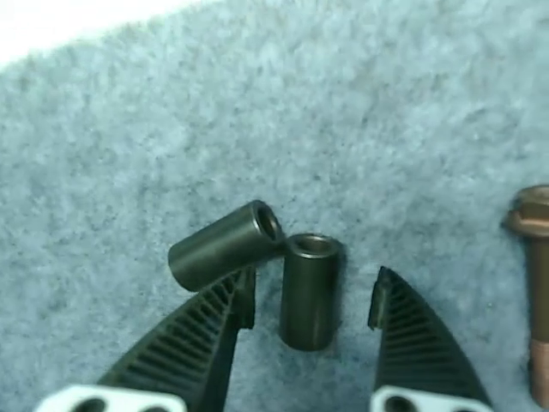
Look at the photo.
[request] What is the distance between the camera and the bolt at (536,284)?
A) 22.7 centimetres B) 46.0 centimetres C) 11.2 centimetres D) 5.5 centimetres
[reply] C
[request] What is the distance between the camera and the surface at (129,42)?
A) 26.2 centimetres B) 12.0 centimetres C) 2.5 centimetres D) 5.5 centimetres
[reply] B
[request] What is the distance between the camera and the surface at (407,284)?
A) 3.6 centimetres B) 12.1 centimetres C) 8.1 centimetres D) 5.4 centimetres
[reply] B
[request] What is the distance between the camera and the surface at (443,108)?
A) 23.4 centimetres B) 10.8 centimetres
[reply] B
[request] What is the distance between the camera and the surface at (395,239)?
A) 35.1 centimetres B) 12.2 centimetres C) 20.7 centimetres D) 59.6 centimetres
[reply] B
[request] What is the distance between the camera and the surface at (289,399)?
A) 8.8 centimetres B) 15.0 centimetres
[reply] B
